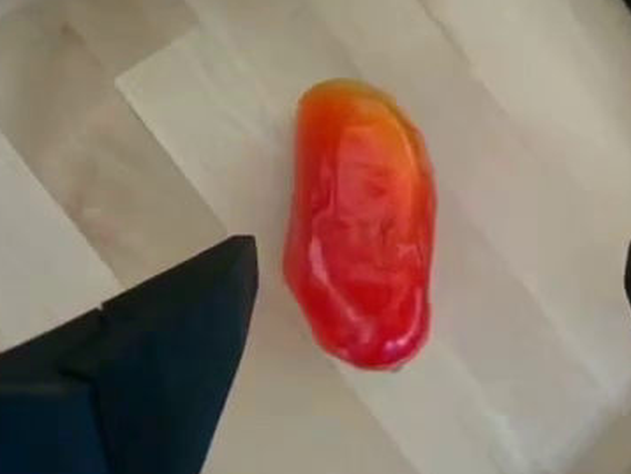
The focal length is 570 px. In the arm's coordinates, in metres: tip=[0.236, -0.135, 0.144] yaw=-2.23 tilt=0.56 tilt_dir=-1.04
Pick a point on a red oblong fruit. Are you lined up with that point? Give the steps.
Red oblong fruit: pixel (360, 221)
Where the gripper would land: (356, 260)
Offset right in the picture ≈ 0.001 m
Offset up in the picture ≈ 0.015 m
Picture right, in the arm's axes = (cos(yaw), sin(yaw)) = (cos(-2.23), sin(-2.23)) = (-0.612, -0.790)
Picture up, in the arm's axes = (-sin(yaw), cos(yaw)) = (0.790, -0.612)
Move = offset right * picture right + offset up * picture up = 0.001 * (-0.612, -0.790) + 0.015 * (0.790, -0.612) = (0.011, -0.010) m
Target = tip + move = (0.236, -0.135) + (0.011, -0.010) = (0.247, -0.145) m
Distance to move = sqrt(0.011^2 + (-0.010)^2) = 0.015 m
Lined up (within 0.02 m)? 0.015 < 0.02, so yes
